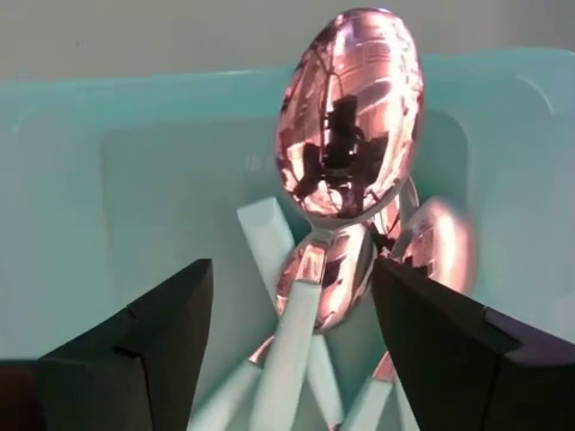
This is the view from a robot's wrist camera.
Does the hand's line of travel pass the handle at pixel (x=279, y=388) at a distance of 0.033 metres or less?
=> Nope
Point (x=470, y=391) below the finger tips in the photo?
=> Yep
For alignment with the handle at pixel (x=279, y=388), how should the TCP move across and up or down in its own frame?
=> Left by 5 millimetres, then down by 71 millimetres
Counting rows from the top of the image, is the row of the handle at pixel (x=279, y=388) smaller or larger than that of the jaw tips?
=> Larger
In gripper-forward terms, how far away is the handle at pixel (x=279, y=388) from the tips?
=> 32 millimetres
